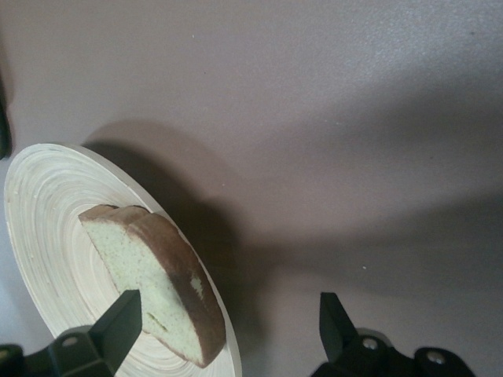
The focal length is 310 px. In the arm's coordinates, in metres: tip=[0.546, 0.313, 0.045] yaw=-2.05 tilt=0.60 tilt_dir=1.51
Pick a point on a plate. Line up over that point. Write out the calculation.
Plate: pixel (55, 181)
Going straight down, the gripper lands at: (273, 258)
Error right in the picture: about -0.201 m
Error up in the picture: about 0.031 m
Picture right, in the arm's axes = (cos(yaw), sin(yaw)) = (cos(-2.05), sin(-2.05)) = (-0.461, -0.887)
Picture up, in the arm's axes = (-sin(yaw), cos(yaw)) = (0.887, -0.461)
Move = error right * picture right + error up * picture up = -0.201 * (-0.461, -0.887) + 0.031 * (0.887, -0.461) = (0.120, 0.164) m
New position = tip + move = (0.546, 0.313) + (0.120, 0.164) = (0.666, 0.477) m
Distance to move = sqrt(0.120^2 + 0.164^2) = 0.203 m
Lined up before the move (within 0.02 m)? 0.203 >= 0.02, so no
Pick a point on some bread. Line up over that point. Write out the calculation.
Bread: pixel (145, 254)
Going straight down, the gripper lands at: (273, 258)
Error right in the picture: about -0.054 m
Error up in the picture: about 0.017 m
Picture right, in the arm's axes = (cos(yaw), sin(yaw)) = (cos(-2.05), sin(-2.05)) = (-0.461, -0.887)
Picture up, in the arm's axes = (-sin(yaw), cos(yaw)) = (0.887, -0.461)
Move = error right * picture right + error up * picture up = -0.054 * (-0.461, -0.887) + 0.017 * (0.887, -0.461) = (0.040, 0.040) m
New position = tip + move = (0.546, 0.313) + (0.040, 0.040) = (0.586, 0.353) m
Distance to move = sqrt(0.040^2 + 0.040^2) = 0.057 m
Lined up before the move (within 0.02 m)? 0.057 >= 0.02, so no
